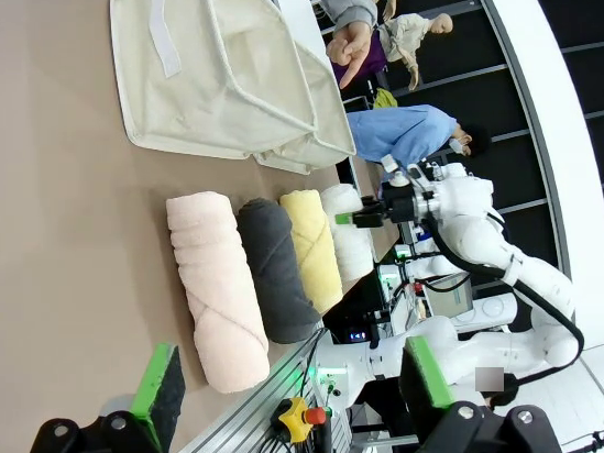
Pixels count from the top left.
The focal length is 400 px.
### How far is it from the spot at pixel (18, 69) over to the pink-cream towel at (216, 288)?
287 millimetres

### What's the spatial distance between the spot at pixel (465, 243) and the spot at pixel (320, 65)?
494 millimetres

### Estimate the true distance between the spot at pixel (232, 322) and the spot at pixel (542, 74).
4310 millimetres

